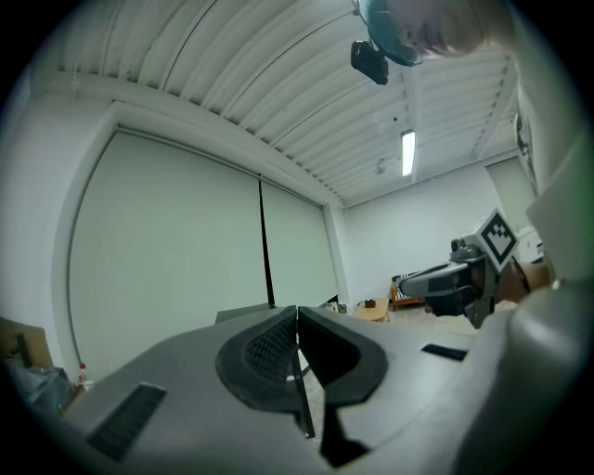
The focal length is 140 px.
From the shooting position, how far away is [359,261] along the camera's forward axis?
3.610 m

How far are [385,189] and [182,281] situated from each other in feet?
14.153

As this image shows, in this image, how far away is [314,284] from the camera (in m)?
2.217

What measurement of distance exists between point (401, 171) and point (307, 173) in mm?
2280

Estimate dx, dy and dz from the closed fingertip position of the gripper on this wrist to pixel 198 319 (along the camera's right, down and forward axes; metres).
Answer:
(-0.780, 0.596, 0.770)

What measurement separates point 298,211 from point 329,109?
160.0cm

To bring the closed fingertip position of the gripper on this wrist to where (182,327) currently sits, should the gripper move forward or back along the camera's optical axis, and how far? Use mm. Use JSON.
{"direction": "forward", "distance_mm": 657}

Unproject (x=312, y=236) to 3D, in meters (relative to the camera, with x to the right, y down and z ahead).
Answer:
(0.303, -0.026, 2.587)

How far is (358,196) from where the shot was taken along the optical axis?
365.9cm

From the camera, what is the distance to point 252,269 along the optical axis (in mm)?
1444

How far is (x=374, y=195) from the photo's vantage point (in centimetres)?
340.3

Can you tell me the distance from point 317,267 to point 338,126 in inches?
87.59

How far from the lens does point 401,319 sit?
2.004 meters

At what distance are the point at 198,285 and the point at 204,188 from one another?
916mm

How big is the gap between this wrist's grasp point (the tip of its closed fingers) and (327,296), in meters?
2.616

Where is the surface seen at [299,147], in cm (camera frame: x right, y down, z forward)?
(4.8, -133.4, 185.1)

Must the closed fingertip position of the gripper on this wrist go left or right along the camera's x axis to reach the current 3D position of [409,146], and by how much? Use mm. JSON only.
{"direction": "right", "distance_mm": 1567}

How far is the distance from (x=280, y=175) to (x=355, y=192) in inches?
95.22

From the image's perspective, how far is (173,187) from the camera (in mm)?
961

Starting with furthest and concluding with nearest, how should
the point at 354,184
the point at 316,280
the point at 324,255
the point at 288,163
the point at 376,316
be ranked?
the point at 354,184
the point at 324,255
the point at 316,280
the point at 288,163
the point at 376,316

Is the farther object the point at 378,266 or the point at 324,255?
the point at 378,266

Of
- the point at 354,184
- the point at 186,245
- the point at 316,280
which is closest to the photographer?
the point at 186,245

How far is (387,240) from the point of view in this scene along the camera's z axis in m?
3.237

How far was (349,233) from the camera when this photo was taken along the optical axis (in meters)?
3.856

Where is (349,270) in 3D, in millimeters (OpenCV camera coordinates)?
(1235, 764, 3080)

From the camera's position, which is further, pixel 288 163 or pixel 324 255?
pixel 324 255

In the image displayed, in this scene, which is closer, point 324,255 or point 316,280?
point 316,280
